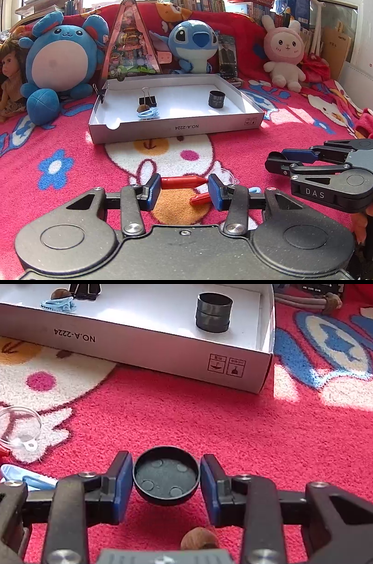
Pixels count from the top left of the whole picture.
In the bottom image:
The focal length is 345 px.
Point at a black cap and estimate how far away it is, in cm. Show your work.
Pixel: (166, 475)
Endpoints: (166, 446), (166, 506)
Span in pixels = 506 - 446 = 60 px
Real span ≈ 2.8 cm
Distance from the camera = focal length · real span / span in pixels = 345 · 2.8 / 60 = 16.1 cm
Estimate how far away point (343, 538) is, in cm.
5.8
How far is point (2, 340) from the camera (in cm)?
28.3
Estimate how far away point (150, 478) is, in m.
0.15
